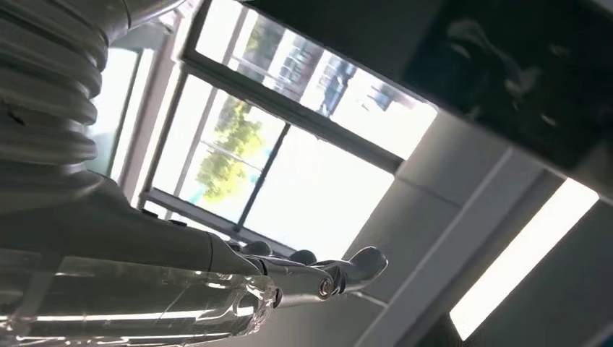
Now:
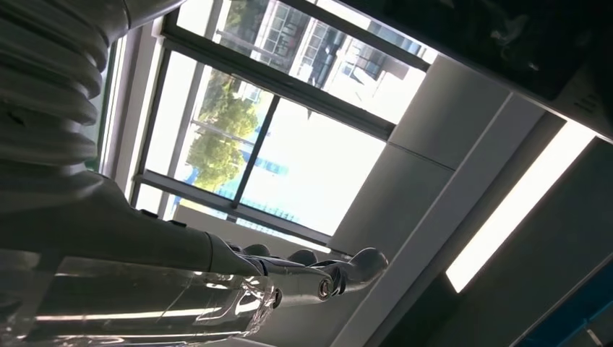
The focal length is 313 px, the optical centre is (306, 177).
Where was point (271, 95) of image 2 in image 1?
[282, 121]
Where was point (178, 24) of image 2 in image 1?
[197, 49]
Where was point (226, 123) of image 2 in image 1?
[236, 144]
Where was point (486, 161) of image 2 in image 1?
[495, 200]
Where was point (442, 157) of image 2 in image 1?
[449, 193]
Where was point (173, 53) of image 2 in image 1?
[190, 76]
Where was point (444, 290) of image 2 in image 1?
[448, 334]
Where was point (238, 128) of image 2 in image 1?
[247, 149]
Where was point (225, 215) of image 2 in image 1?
[228, 238]
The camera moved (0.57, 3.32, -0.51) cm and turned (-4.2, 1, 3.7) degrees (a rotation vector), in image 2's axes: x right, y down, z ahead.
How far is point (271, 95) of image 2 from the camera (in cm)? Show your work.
In image 1: (282, 121)
Lens distortion: small
With the camera's turn undone = (282, 121) rotated by (4.2, -1, -3.7) degrees = (272, 99)
Disparity in y = 99 - 95 = 4 px, too small to triangulate
Depth ≈ 261.5 cm
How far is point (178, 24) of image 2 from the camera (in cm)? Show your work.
In image 1: (197, 49)
Lens distortion: small
With the camera's turn undone = (197, 49) rotated by (4.2, -1, -3.7) degrees = (178, 28)
Disparity in y = 28 - 24 = 4 px, too small to triangulate
Depth ≈ 239.7 cm
